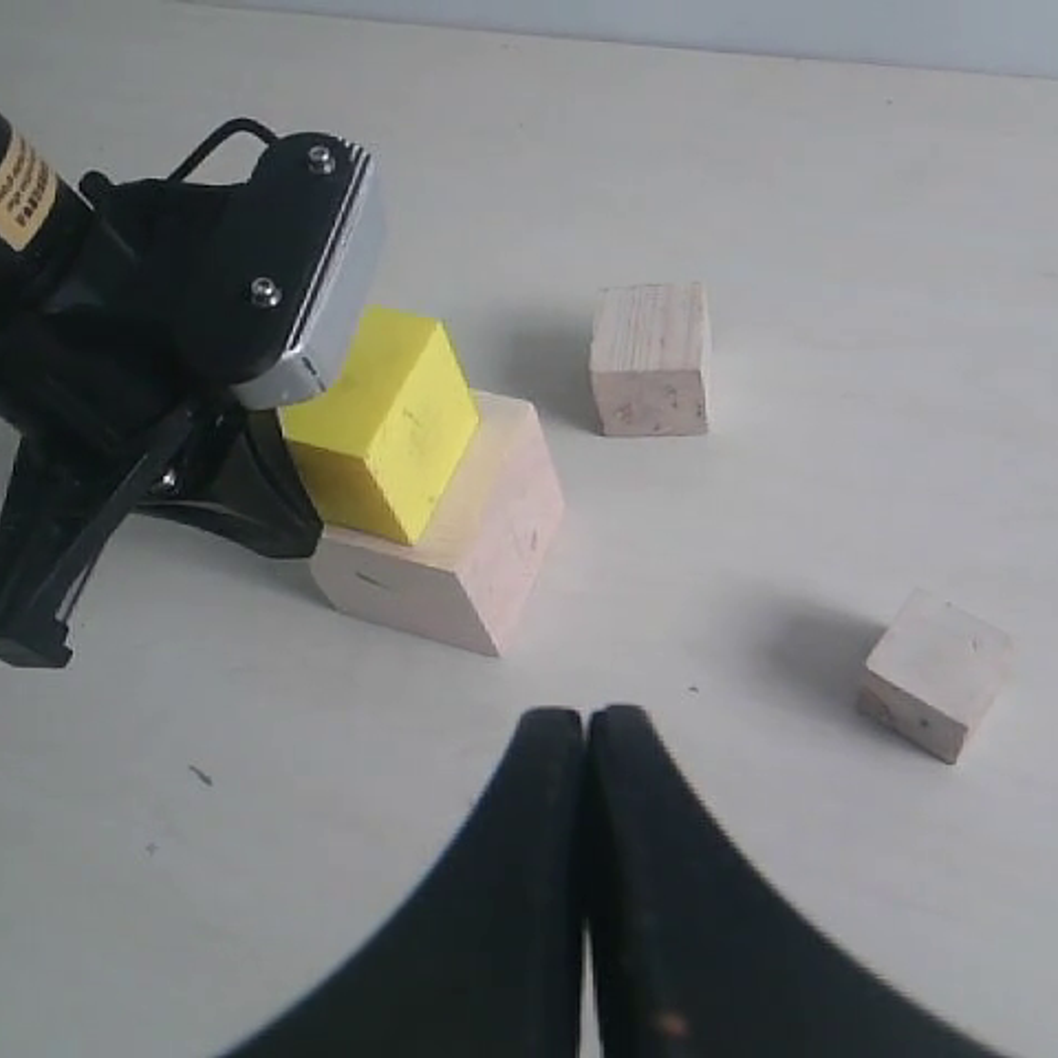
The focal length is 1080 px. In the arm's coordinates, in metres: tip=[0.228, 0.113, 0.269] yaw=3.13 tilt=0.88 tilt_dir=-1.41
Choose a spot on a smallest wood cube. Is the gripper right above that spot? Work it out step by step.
Smallest wood cube: at (651, 329)
Where the gripper would land: (721, 995)
Error right in the picture ≈ -0.014 m
Error up in the picture ≈ 0.263 m
Picture right, in the arm's axes = (cos(yaw), sin(yaw)) = (cos(3.13), sin(3.13)) = (-1.000, 0.012)
Picture up, in the arm's axes = (-sin(yaw), cos(yaw)) = (-0.012, -1.000)
Move = error right × picture right + error up × picture up = -0.014 × (-1.000, 0.012) + 0.263 × (-0.012, -1.000) = (0.011, -0.263) m
Target = tip + move = (0.228, 0.113) + (0.011, -0.263) = (0.239, -0.150) m
Distance to move = √(0.011² + (-0.263)²) = 0.263 m
Lined up (within 0.02 m)? 0.263 ≥ 0.02, so no
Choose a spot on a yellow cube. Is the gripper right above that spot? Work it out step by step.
Yellow cube: at (382, 439)
Where the gripper would land: (721, 995)
Error right in the picture ≈ -0.096 m
Error up in the picture ≈ 0.158 m
Picture right, in the arm's axes = (cos(yaw), sin(yaw)) = (cos(3.13), sin(3.13)) = (-1.000, 0.012)
Picture up, in the arm's axes = (-sin(yaw), cos(yaw)) = (-0.012, -1.000)
Move = error right × picture right + error up × picture up = -0.096 × (-1.000, 0.012) + 0.158 × (-0.012, -1.000) = (0.094, -0.159) m
Target = tip + move = (0.228, 0.113) + (0.094, -0.159) = (0.322, -0.046) m
Distance to move = √(0.094² + (-0.159)²) = 0.185 m
Lined up (within 0.02 m)? 0.185 ≥ 0.02, so no
